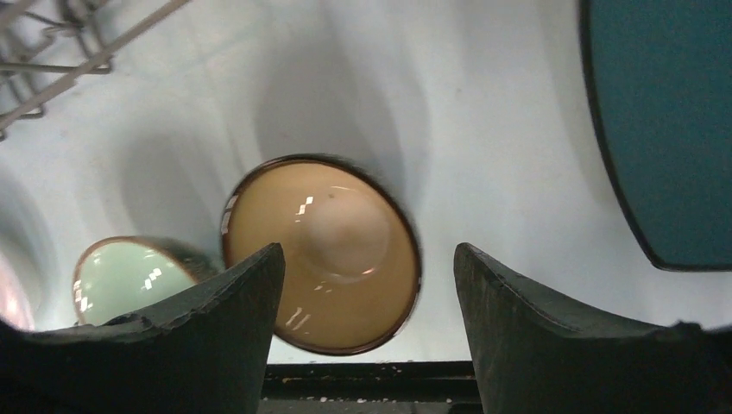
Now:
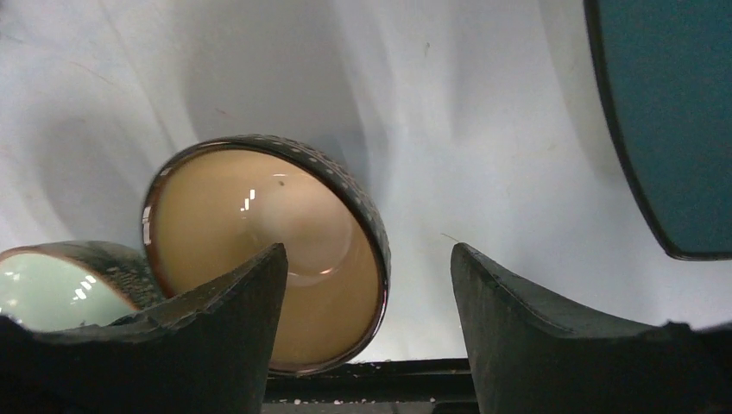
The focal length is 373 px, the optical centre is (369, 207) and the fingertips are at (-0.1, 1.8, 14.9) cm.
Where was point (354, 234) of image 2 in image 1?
[392, 240]
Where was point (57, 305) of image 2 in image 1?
[128, 290]
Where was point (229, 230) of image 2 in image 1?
[286, 232]
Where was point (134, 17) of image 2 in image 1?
[223, 59]
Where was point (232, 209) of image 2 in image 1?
[291, 214]
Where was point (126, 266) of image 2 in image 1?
[197, 258]
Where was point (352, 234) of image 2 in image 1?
[390, 240]
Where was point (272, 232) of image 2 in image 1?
[319, 236]
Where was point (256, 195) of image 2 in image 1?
[312, 202]
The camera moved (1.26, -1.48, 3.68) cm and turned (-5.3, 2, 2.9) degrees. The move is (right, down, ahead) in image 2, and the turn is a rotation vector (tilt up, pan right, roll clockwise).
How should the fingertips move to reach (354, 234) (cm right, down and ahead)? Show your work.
In image 1: (392, 240)
Lens distortion: small
Without the rotation = (392, 240) rotated by (5.3, -2, -2.9) degrees = (380, 205)
Shift in y = 205 - 234 = -29 px
Pixels from centre = 205 - 207 = -2 px
Depth = (focal length * move down - pixels from centre * move ahead) / shift = (373 * (-1.48) - (-2) * 3.68) / (-29) = (-552.04 - (-7.36)) / (-29) = -544.68 / (-29) = 18.8 cm
Right of the camera = (x - centre x) * depth / focal length = (354 - 369) * 18.8 / 373 = -0.8 cm
Down from the camera = (y - centre y) * depth / focal length = (234 - 207) * 18.8 / 373 = 1.4 cm
Offset = (right, down, depth) - fingertips = (-0.8, 1.4, 18.8) - (-0.1, 1.8, 14.9) = (-0.7, -0.4, 3.9) cm
Would closing now pinch that exact spot? no
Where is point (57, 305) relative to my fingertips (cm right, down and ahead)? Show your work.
In image 1: (128, 290)
Lens distortion: small
Without the rotation = (128, 290) rotated by (5.3, -2, -2.9) degrees = (117, 268)
Shift in x = 117 - 57 = 60 px
Pixels from centre = 117 - 369 = -252 px
Depth = (focal length * move right - pixels from centre * move ahead) / shift = (373 * 1.26 - (-252) * 3.68) / 60 = (469.98 - (-927.36)) / 60 = 1397.34 / 60 = 23.3 cm
Right of the camera ≈ -19.8 cm
Down from the camera ≈ 6.2 cm
Offset = (right, down, depth) - fingertips = (-19.8, 6.2, 23.3) - (-0.1, 1.8, 14.9) = (-19.7, 4.4, 8.4) cm
Would closing now pinch that exact spot? no
